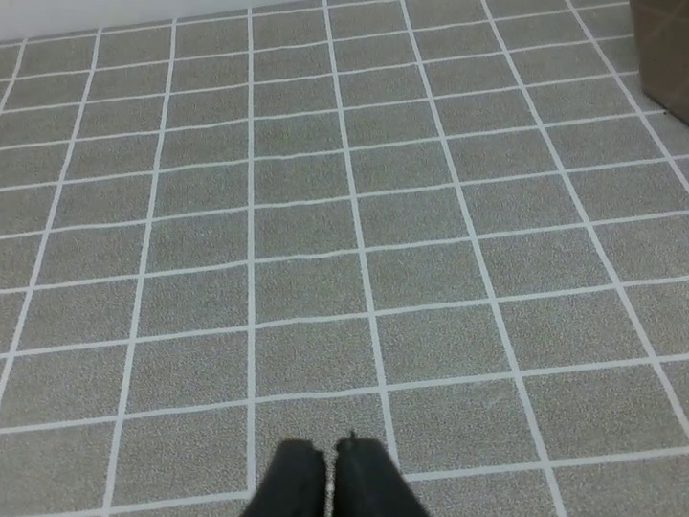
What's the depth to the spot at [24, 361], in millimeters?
Close to 323 mm.
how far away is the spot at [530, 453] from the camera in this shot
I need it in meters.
It's 0.280 m away.
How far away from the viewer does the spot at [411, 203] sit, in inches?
Estimated at 15.2 in.
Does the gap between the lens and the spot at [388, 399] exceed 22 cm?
yes
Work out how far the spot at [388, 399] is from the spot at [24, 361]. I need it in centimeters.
~13.9 cm
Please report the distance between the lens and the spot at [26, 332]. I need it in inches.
Approximately 13.2 in.
